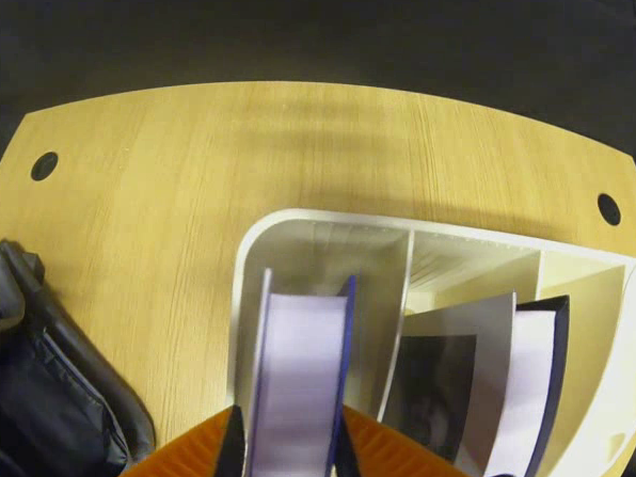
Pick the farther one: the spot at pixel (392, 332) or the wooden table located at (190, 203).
wooden table located at (190, 203)
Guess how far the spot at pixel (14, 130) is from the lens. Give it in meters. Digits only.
0.450
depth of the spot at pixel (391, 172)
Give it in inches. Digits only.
15.0
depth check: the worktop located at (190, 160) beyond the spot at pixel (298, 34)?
yes
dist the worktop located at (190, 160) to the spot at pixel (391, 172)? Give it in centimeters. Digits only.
23.7
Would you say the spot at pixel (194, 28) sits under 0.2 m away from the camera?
no
